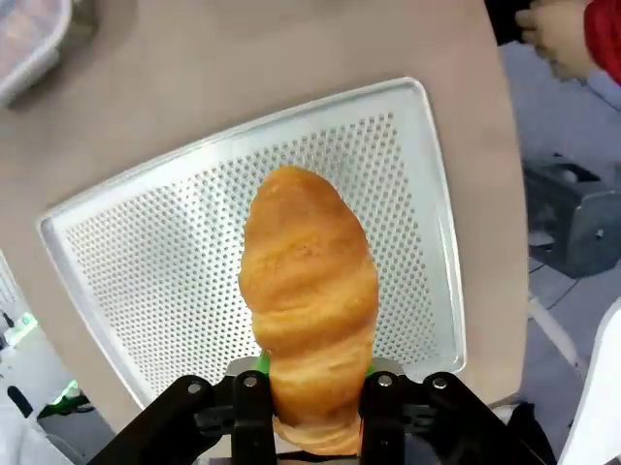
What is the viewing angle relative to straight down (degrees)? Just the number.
20
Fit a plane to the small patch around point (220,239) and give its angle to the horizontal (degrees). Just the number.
2
